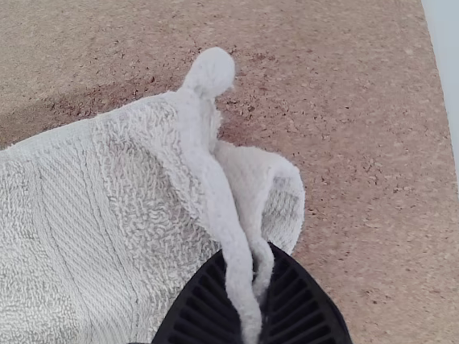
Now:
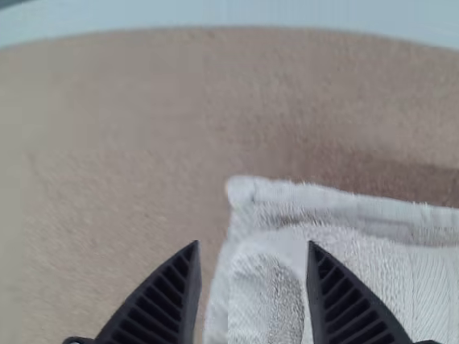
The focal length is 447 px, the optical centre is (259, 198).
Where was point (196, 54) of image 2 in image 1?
out of view
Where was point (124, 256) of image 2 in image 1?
out of view
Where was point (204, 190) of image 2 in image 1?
out of view
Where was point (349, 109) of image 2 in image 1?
out of view
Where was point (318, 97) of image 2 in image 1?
out of view
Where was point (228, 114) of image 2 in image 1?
out of view
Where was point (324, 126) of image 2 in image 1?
out of view
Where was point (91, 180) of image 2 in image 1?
out of view
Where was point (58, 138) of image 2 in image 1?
out of view
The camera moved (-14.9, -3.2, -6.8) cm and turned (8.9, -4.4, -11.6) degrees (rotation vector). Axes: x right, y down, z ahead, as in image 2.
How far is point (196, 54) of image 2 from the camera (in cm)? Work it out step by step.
In image 1: out of view, so can't triangulate
Depth by eye ≈ 25.2 cm
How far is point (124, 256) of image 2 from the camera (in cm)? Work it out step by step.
In image 1: out of view, so can't triangulate
Depth by eye ≈ 23.4 cm
